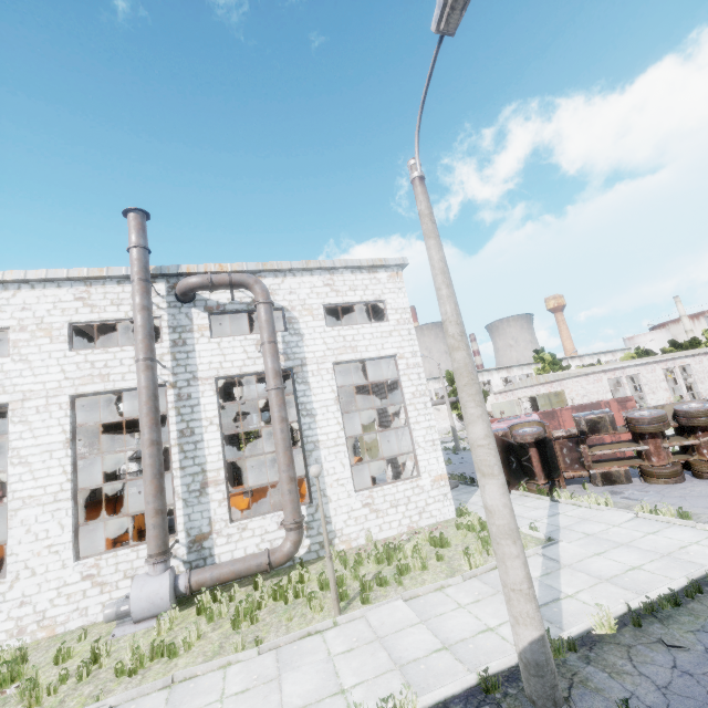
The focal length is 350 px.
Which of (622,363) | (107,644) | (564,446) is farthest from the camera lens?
(622,363)

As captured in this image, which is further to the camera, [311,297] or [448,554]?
[311,297]

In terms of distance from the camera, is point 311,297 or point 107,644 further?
point 311,297

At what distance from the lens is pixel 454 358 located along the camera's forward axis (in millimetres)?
5988

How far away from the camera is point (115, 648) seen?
8773 millimetres

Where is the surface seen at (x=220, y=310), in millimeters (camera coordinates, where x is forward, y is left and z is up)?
(13711, 5163, 1692)

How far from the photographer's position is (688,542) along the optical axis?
8781 mm

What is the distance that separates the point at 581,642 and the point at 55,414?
48.9 feet

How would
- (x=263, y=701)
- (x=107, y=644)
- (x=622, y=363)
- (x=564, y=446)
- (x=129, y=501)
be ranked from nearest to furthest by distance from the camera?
1. (x=263, y=701)
2. (x=107, y=644)
3. (x=564, y=446)
4. (x=129, y=501)
5. (x=622, y=363)

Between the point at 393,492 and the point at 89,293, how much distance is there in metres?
13.4

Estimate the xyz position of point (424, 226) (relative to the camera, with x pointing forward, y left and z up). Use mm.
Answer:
(6500, -1290, 2346)

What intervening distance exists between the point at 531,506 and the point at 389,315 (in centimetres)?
952

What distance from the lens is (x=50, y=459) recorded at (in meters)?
11.2

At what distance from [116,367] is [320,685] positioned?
11125mm

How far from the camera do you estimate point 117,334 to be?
1902cm

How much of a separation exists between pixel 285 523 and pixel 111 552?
216 inches

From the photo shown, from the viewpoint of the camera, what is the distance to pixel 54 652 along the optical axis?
30.1ft

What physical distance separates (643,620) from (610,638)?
0.88m

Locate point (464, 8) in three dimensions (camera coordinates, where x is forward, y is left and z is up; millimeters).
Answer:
(5223, -1624, 5100)

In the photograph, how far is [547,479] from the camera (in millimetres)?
15508

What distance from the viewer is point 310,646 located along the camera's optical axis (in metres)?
7.38

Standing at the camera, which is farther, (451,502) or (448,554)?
(451,502)

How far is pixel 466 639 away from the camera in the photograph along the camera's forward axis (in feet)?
21.9
